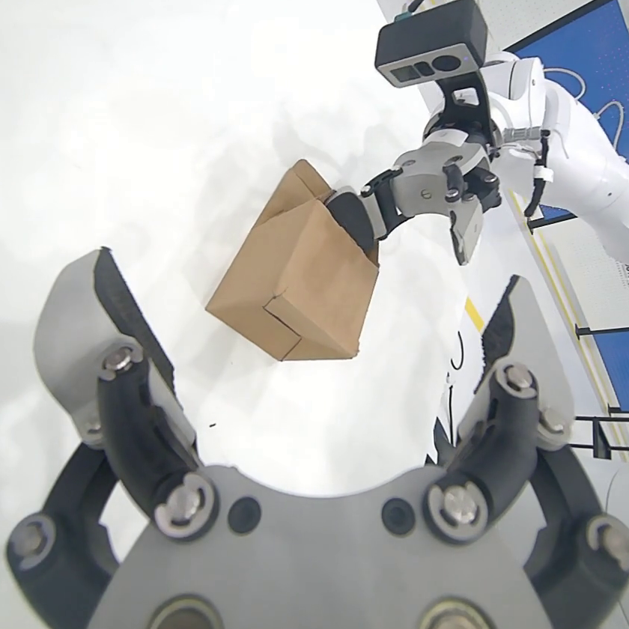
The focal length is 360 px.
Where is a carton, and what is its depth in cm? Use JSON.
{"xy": [308, 317], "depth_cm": 22.6}
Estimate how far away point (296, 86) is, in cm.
38.3
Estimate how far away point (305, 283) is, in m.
0.228
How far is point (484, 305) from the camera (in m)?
2.216
